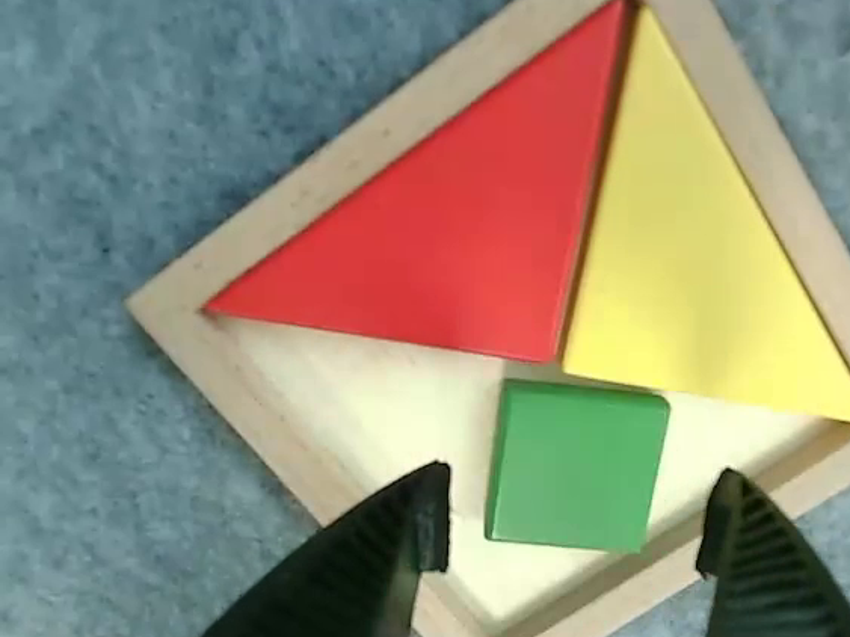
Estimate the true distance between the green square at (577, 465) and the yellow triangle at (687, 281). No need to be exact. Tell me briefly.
About 4 centimeters, straight-line.
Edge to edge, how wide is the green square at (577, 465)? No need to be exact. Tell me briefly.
Something like 3 centimeters.
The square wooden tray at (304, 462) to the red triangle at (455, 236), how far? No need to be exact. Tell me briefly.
Around 6 centimeters, point to point.
